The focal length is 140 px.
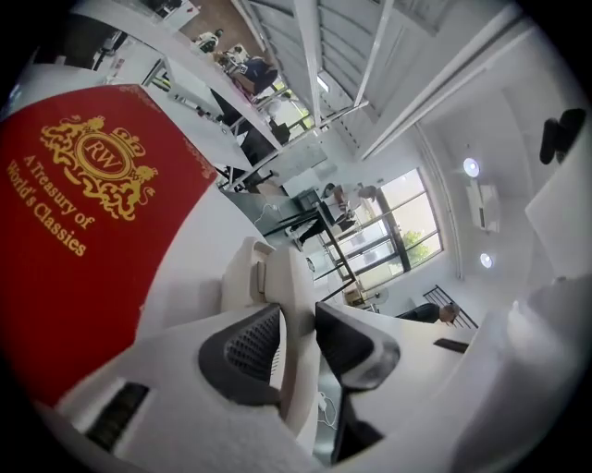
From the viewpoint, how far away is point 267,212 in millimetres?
2134

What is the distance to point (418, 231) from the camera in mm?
4385

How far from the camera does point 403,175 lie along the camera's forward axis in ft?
13.18

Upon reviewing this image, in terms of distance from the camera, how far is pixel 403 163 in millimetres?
3744

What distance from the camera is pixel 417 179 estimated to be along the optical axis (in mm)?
3952

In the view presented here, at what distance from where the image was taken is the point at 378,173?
3.99m

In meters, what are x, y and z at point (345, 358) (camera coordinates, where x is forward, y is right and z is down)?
(0.065, 0.029, 0.075)

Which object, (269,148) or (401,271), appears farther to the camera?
(401,271)

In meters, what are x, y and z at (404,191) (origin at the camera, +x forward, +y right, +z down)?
(4.152, 3.873, -1.545)

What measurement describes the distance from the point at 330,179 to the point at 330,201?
8.178 ft

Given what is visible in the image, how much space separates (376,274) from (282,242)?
4775 millimetres

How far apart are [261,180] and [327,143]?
3363 mm

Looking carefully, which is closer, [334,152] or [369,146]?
[369,146]

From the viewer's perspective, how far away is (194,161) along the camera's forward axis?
0.12 m

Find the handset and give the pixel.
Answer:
[281, 276]

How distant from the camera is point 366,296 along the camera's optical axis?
15.571 feet

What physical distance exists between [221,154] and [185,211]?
1091mm
